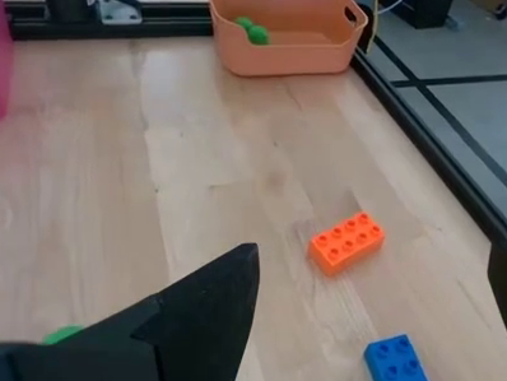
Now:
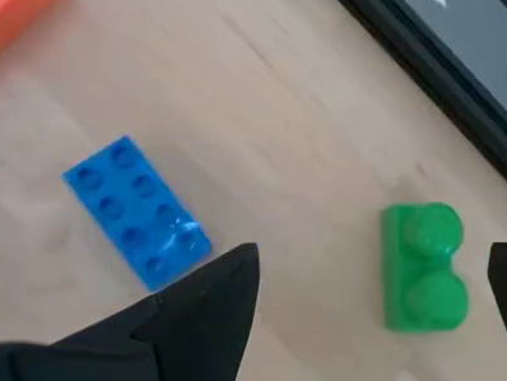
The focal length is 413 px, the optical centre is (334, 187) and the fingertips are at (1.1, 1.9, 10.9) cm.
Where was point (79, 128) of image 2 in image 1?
[371, 322]
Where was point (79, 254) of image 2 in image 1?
out of view
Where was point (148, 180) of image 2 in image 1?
[415, 364]
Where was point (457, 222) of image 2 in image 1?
out of view
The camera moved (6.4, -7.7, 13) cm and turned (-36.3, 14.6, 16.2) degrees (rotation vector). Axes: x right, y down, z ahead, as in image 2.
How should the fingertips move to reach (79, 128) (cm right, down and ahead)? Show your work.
In image 1: (371, 322)
Lens distortion: small
With the camera's turn undone = (371, 322) rotated by (36.3, -14.6, -16.2) degrees = (261, 53)
Disparity in x = 261 - 79 = 182 px
Pixels from centre = 261 - 334 = -73 px
Depth = (focal length × move right - pixels from centre × move ahead) / disparity = (413 × 6.4 - (-73) × 13) / 182 = (2643.2 - (-949)) / 182 = 3592.2 / 182 = 19.7 cm
Right of the camera ≈ -12.3 cm
Down from the camera ≈ -2.9 cm
Offset = (right, down, depth) - fingertips = (-12.3, -2.9, 19.7) - (1.1, 1.9, 10.9) = (-13.4, -4.8, 8.8) cm
Would closing now pinch that exact spot? no
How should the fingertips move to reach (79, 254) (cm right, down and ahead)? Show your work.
In image 1: out of view, so can't triangulate
Depth by eye ≈ 18.3 cm
Right of the camera = (x - centre x) × depth / focal length = (79 - 334) × 18.3 / 413 = -11.3 cm
Down from the camera = (y - centre y) × depth / focal length = (254 - 187) × 18.3 / 413 = 3.0 cm
Offset = (right, down, depth) - fingertips = (-11.3, 3.0, 18.3) - (1.1, 1.9, 10.9) = (-12.4, 1.1, 7.4) cm
Would closing now pinch that exact spot? no
